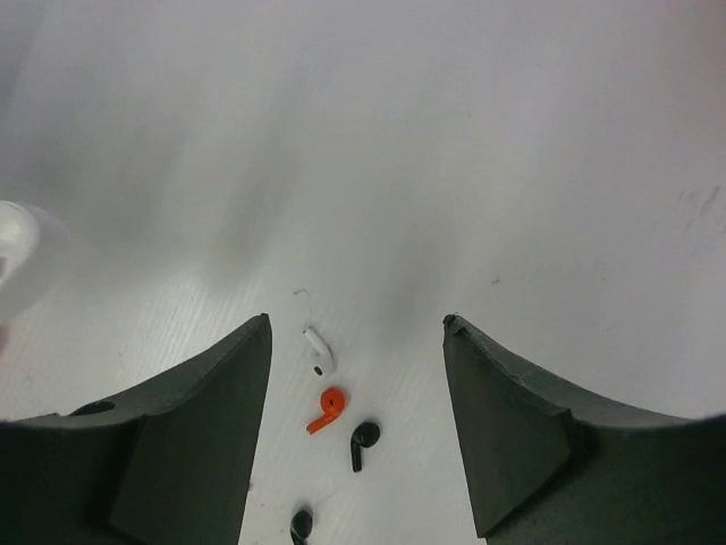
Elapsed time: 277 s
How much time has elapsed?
The elapsed time is 277 s.

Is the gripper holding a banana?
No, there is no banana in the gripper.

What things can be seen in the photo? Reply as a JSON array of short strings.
["white earbud", "orange earbud", "black earbud", "dark earbud at the bottom edge", "white rounded object at the left edge", "dark gripper fingers", "white surface"]

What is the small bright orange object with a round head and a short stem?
It looks like an orange earbud.

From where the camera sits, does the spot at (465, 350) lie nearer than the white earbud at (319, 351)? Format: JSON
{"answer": true}

